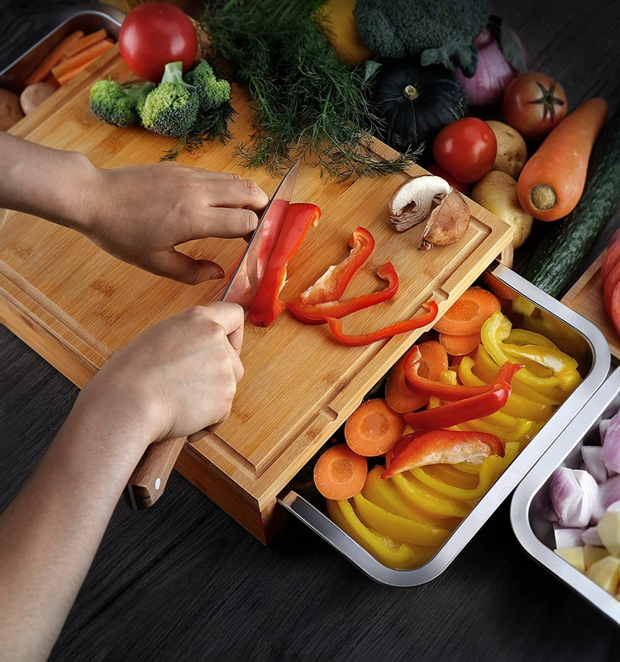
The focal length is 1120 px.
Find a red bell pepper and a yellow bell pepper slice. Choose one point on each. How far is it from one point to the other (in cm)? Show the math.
Red bell pepper: at (280, 261), depth: about 83.7 cm
Yellow bell pepper slice: at (376, 539), depth: about 79.4 cm
Offset across the image: about 21.0 cm
Depth offset = 83.7 - 79.4 = 4.3 cm
Straight-line distance = sqrt(offset across the image^2 + depth offset^2) = sqrt(21.0^2 + 4.3^2) = 21.4 cm
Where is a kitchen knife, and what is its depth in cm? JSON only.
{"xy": [239, 295], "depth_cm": 80.2}
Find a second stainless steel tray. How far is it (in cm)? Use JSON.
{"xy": [507, 477], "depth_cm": 78.5}
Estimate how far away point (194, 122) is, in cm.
91.2
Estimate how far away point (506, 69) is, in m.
1.018
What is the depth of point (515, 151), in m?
0.972
